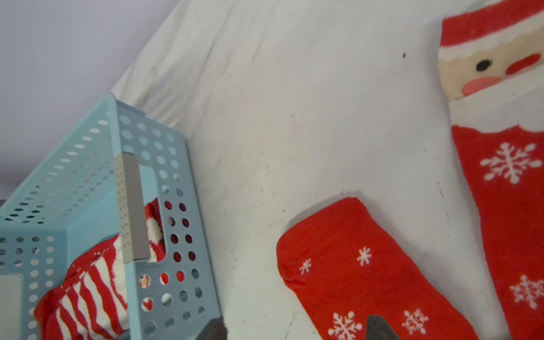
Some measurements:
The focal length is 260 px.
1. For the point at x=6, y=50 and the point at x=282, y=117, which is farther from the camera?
The point at x=6, y=50.
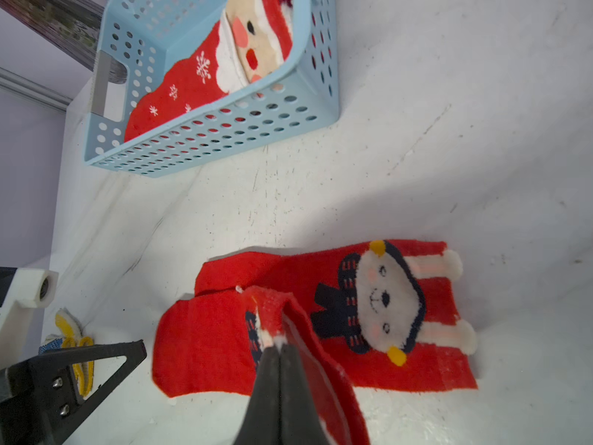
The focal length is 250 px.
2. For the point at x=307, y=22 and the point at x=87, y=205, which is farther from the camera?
The point at x=87, y=205.
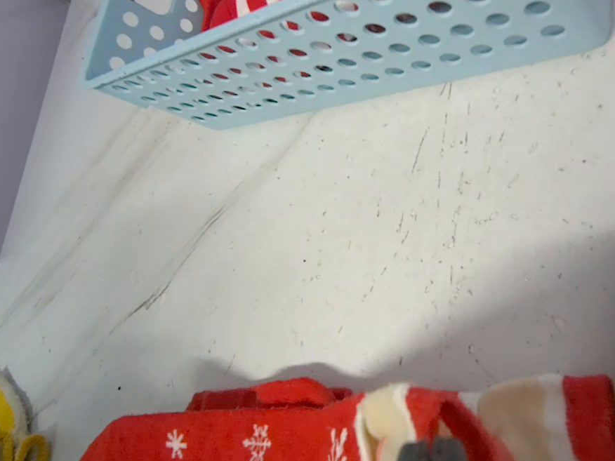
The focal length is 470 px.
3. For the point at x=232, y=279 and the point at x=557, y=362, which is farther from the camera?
The point at x=232, y=279.
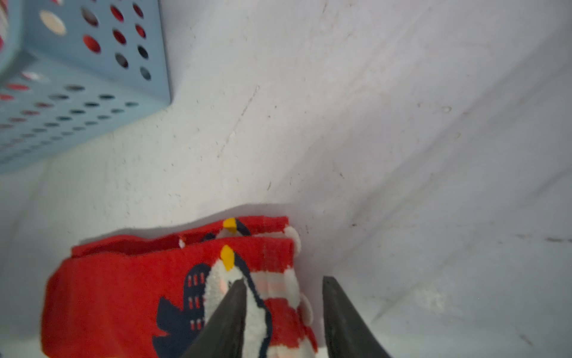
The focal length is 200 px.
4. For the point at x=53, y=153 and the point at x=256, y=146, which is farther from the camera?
The point at x=53, y=153.
